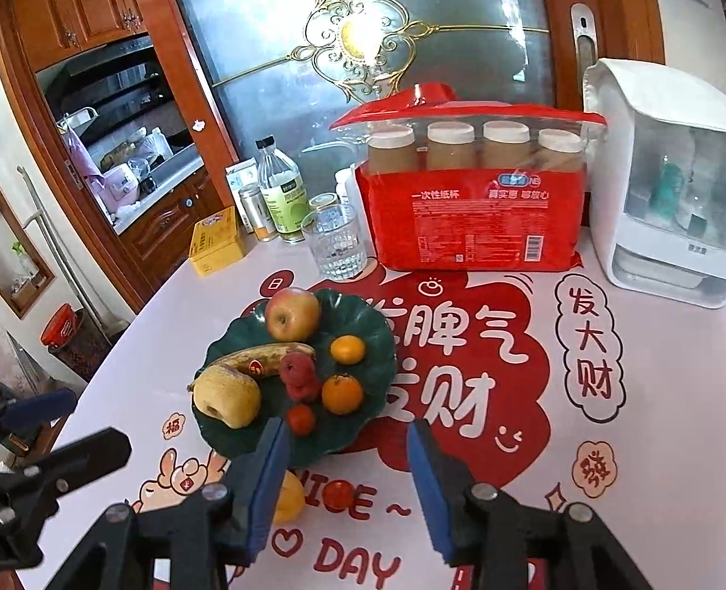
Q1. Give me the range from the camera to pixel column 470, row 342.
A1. 14.1 inches

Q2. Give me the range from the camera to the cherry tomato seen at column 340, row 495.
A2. 10.2 inches

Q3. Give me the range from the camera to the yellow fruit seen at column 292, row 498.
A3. 9.0 inches

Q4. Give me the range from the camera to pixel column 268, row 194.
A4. 21.2 inches

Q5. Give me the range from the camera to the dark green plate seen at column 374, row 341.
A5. 14.3 inches

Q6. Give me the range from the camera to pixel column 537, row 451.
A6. 9.8 inches

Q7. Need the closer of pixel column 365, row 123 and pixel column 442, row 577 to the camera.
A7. pixel column 442, row 577

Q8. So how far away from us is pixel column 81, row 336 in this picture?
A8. 40.2 inches

